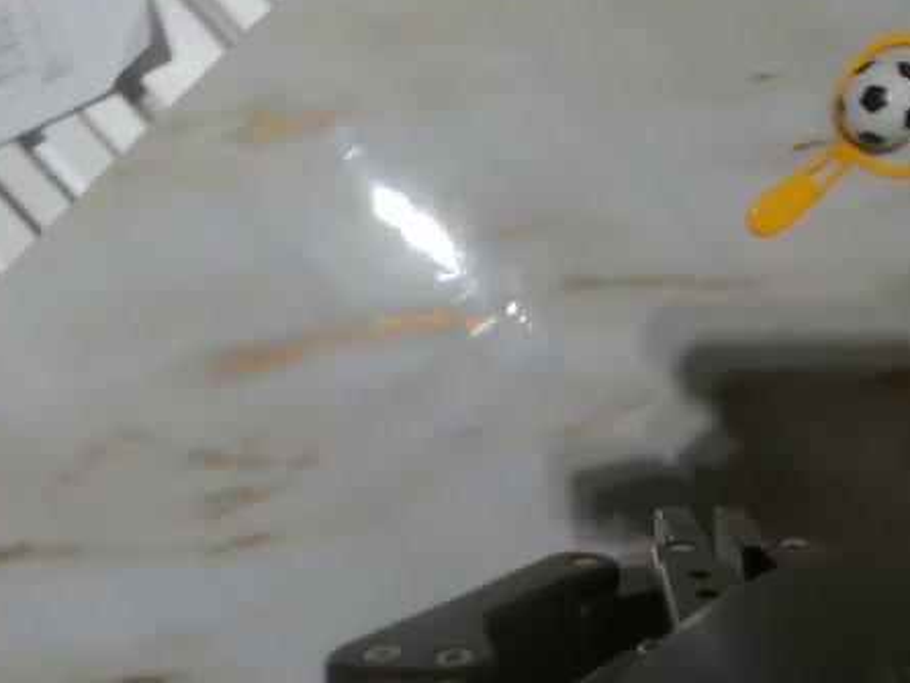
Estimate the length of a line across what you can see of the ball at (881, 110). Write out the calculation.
Real span ≈ 3.5 cm
Opposite edges: (881, 60), (881, 150)
Span in pixels = 150 - 60 = 90 px
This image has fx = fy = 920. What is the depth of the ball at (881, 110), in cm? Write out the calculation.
Distance = focal length × real span / span in pixels = 920 × 3.5 / 90 = 35.8 cm
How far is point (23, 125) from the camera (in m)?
0.388
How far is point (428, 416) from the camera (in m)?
0.393
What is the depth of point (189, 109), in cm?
38.9
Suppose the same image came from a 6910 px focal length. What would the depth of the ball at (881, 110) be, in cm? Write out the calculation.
Distance = focal length × real span / span in pixels = 6910 × 3.5 / 90 = 268.7 cm
